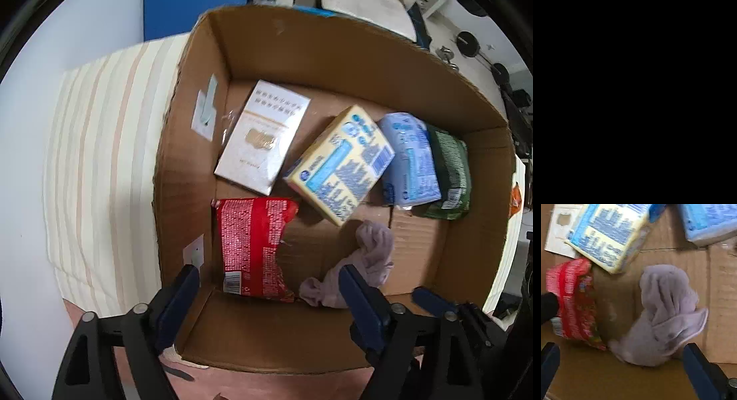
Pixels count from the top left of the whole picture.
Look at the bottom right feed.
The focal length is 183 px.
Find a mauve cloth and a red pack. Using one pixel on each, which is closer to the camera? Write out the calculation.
Mauve cloth: pixel (663, 314), depth ≈ 15.3 cm
Red pack: pixel (577, 302), depth ≈ 20.2 cm
Compare the depths: 15.3 < 20.2
Closer to the camera: mauve cloth
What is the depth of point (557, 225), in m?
0.215
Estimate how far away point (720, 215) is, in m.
0.117
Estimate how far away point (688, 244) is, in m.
0.169
